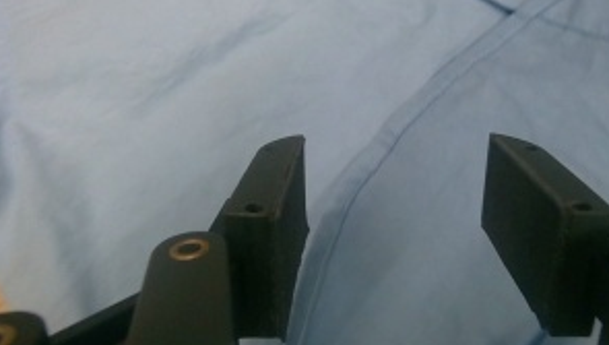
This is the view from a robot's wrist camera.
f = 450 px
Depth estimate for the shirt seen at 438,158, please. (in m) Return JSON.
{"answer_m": 0.154}
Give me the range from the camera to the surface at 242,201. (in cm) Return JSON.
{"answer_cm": 7.7}
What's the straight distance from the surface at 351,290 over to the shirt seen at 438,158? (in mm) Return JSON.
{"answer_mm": 55}
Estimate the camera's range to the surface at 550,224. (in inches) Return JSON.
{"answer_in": 2.9}
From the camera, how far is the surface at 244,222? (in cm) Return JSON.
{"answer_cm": 7.3}
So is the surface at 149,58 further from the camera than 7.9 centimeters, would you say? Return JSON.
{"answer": true}
